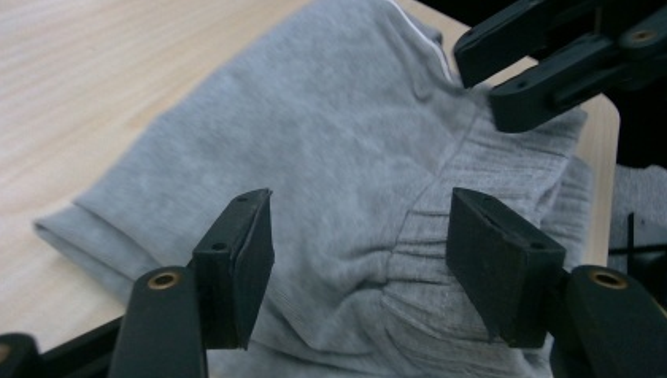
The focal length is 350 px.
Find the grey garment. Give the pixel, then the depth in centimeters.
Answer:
[331,158], 17.3 centimeters

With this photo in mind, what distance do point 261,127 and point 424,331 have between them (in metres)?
0.12

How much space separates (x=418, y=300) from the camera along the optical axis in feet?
0.41

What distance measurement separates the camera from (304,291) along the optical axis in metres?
0.13

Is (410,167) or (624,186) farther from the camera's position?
(624,186)

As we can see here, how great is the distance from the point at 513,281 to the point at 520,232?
0.01 meters

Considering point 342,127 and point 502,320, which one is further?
point 342,127

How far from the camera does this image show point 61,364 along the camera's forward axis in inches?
2.37

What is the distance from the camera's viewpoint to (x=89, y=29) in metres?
0.22

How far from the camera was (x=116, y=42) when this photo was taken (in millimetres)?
218

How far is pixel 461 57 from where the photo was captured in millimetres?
153

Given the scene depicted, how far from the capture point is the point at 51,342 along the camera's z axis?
0.12m

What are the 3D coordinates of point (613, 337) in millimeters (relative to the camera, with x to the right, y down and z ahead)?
(42, 23, 52)

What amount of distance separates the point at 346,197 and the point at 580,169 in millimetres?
143

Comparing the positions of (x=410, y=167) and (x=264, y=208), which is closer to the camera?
(x=264, y=208)

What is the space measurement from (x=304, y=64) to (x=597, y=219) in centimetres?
19.7

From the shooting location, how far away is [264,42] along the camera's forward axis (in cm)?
19.3

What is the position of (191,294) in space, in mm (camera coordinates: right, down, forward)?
(-25, 19, 61)
